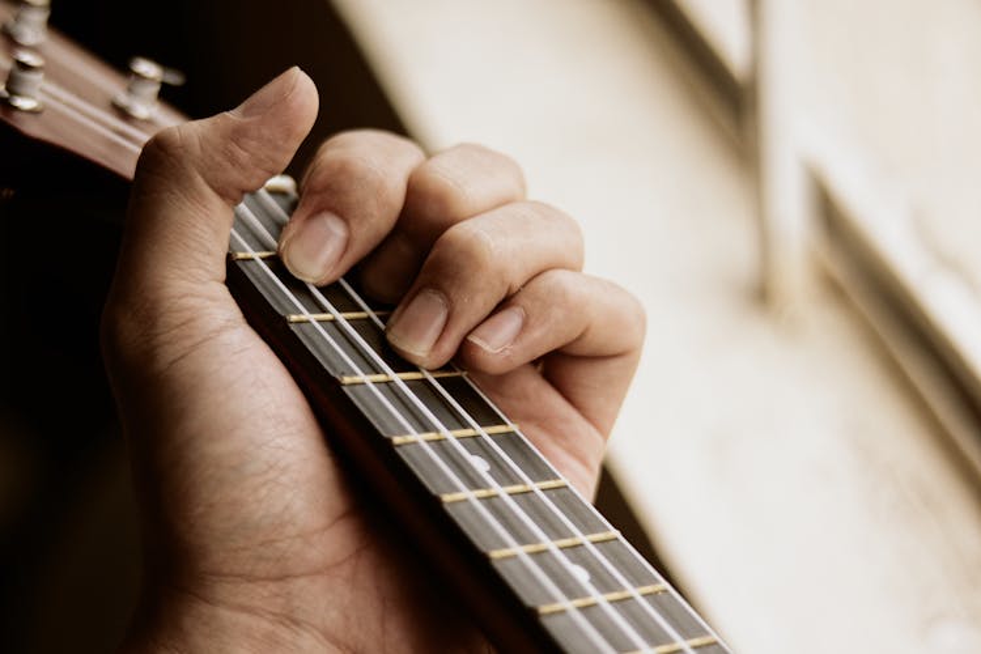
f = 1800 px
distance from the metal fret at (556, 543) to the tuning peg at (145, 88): 21.2 cm.
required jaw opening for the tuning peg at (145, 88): 1.2 cm.
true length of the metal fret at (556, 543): 3.5 cm.
